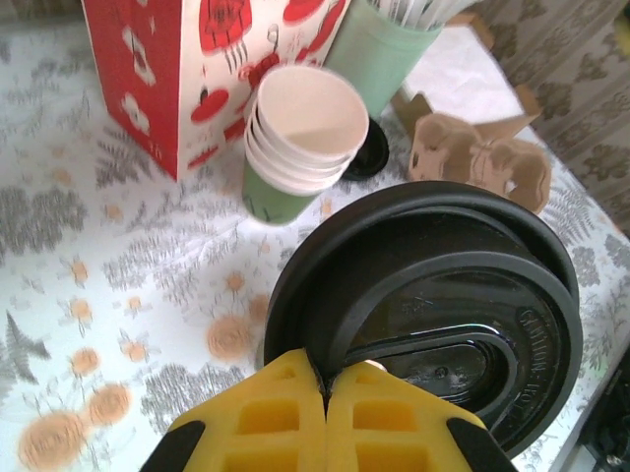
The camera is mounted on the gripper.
1. How much is the distance from the black lid at <463, 324> to the red-and-white bag at <148, 79>? Answer in millimetres. Just the number.
302
2. How much is the distance from the floral counter at <118, 295> to the spot at pixel <137, 438>? Answer in millimetres. Just the number.
118
3. How much is the distance from the spot at pixel <325, 408> to the spot at pixel <313, 342>? Answer in millimetres. Just the number.
20
4. How much is the distance from the spot at pixel <598, 129> to the spot at pixel <63, 51>? Answer in millimetres. Just the number.
779
5. How much is the distance from the spot at pixel <495, 29> to the spot at pixel <313, 29>? Answer in millimetres. Just the number.
504
6. which is nearer, the black lid at <463, 324> or the floral counter at <118, 295>
black lid
7. depth from camera for the spot at pixel <63, 51>
Answer in millimetres. Just the number.
414
